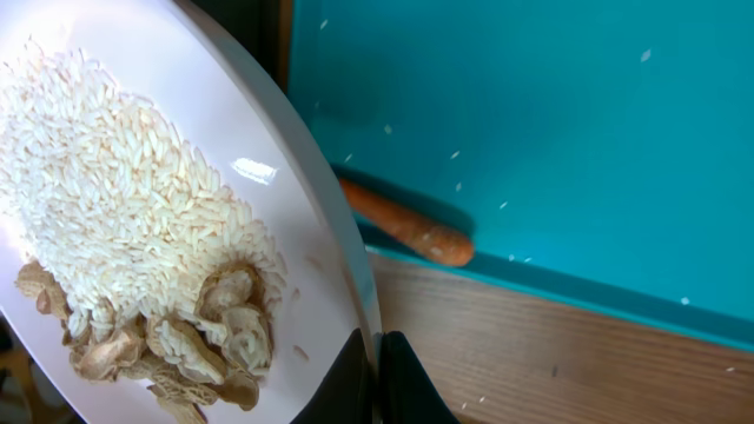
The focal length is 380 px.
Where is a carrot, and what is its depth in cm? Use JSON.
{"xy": [438, 242], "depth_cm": 25.9}
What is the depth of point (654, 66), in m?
0.218
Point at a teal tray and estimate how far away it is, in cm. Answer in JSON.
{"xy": [584, 94], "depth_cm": 23.1}
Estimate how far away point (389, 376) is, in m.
0.070
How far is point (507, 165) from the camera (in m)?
0.257
